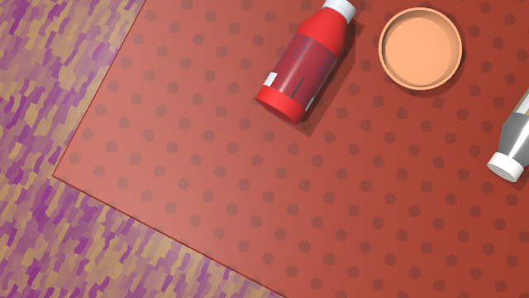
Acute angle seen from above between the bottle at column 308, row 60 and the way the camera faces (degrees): 31
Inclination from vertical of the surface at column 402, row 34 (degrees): 90
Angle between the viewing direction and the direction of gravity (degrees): 3
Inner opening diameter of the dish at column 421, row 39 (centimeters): 8
